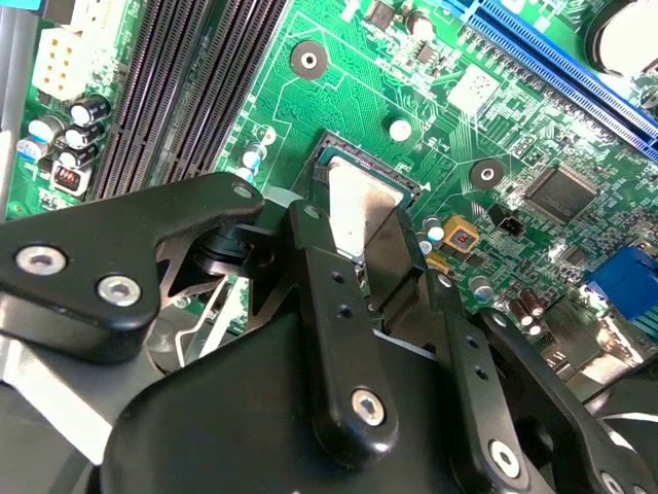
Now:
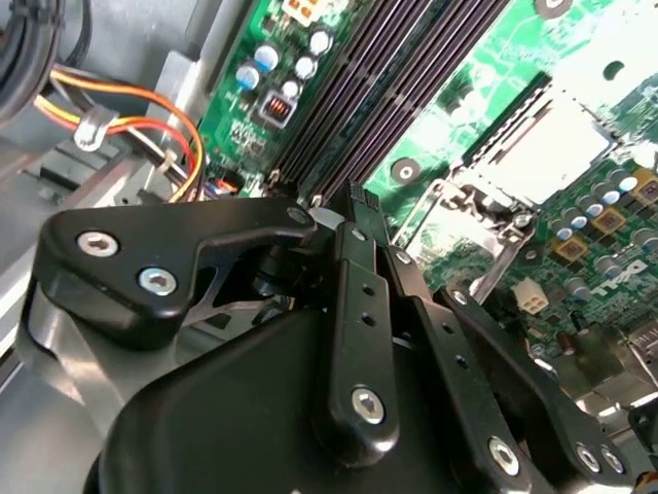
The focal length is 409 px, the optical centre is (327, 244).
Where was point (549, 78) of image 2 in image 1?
[329, 135]
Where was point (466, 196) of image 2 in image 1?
hidden
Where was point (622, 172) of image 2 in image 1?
[434, 222]
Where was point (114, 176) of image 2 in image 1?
out of view
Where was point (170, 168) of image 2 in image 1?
out of view
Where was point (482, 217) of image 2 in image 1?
hidden
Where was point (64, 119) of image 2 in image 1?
out of view
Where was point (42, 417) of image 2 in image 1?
out of view
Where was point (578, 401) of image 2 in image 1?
hidden
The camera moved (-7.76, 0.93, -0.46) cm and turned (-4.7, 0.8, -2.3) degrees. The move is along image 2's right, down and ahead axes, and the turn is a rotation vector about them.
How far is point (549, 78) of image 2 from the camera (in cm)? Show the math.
Same point in image 1: (329, 135)
Lens distortion: small
With the camera's turn undone = (329, 135) rotated by (4.7, -0.8, 2.3) degrees = (328, 98)
Disparity in x = 328 − 549 = -221 px
Pixels from centre = 328 − 327 = 1 px
Depth = (focal length × move right − pixels from centre × move ahead) / disparity = (409 × (-7.76) − 1 × (-0.46)) / (-221) = (-3173.84 − (-0.46)) / (-221) = -3173.38 / (-221) = 14.4 cm
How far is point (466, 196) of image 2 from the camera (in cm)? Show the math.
Same point in image 1: hidden, so can't triangulate
Depth ≈ 17.1 cm
